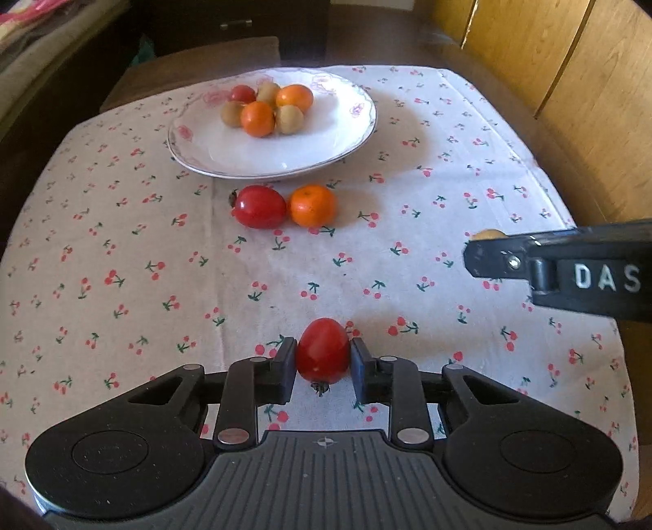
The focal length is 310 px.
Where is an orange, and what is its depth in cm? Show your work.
Position in the image: (313, 205)
Edges: (288, 206), (336, 206)
Size in pixels = 336 - 288 = 48 px
Real size: about 3.3 cm
Depth = focal length * real size / size in pixels = 310 * 3.3 / 48 = 21.3 cm
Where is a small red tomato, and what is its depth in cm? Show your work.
Position in the image: (259, 206)
Edges: (232, 207), (286, 207)
Size in pixels = 286 - 232 = 54 px
Real size: about 3.8 cm
Depth = focal length * real size / size in pixels = 310 * 3.8 / 54 = 21.8 cm
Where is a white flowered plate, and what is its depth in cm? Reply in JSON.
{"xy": [340, 120], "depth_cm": 26.6}
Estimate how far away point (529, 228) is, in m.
0.225
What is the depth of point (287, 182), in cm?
23.7
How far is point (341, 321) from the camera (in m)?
0.187
